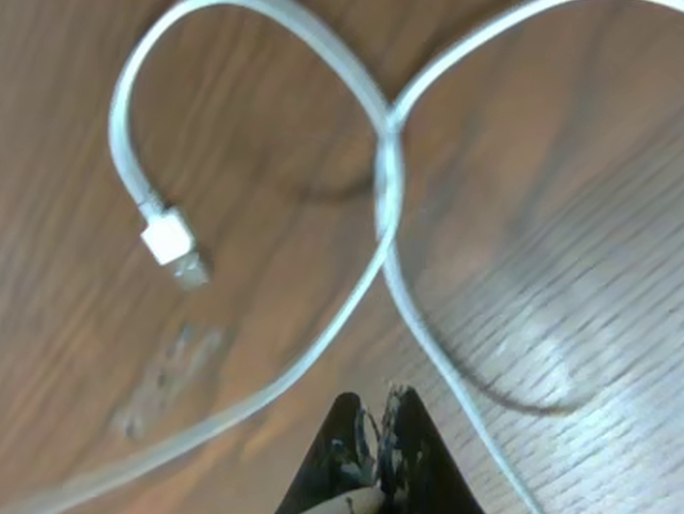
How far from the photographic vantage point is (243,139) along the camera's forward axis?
195mm

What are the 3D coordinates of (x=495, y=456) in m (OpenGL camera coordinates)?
(0.053, -0.068, -0.211)

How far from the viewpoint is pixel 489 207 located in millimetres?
177

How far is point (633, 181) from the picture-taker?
0.160 meters

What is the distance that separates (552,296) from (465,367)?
0.038 meters

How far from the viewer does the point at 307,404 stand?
230 mm

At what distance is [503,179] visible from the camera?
0.564 feet

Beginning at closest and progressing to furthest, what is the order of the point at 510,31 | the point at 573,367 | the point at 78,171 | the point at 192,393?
the point at 510,31
the point at 573,367
the point at 78,171
the point at 192,393

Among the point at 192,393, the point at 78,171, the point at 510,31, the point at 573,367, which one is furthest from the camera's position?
the point at 192,393

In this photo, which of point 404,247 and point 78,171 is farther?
point 78,171

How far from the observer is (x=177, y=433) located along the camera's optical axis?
26.1 centimetres

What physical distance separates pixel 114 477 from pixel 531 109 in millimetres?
244

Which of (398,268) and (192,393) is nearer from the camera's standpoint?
(398,268)

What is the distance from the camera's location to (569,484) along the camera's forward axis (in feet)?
0.675

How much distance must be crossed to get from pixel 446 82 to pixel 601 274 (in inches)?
2.75

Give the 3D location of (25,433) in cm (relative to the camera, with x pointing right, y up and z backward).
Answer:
(-14.9, -8.3, -29.7)

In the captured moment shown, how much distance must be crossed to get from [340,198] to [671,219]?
9.4 centimetres

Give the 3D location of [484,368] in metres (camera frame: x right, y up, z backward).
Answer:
(0.046, -0.036, -0.199)

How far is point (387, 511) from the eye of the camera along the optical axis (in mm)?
64

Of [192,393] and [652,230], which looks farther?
[192,393]

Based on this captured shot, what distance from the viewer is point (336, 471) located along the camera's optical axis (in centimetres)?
7.2

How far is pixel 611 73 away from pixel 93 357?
0.221m
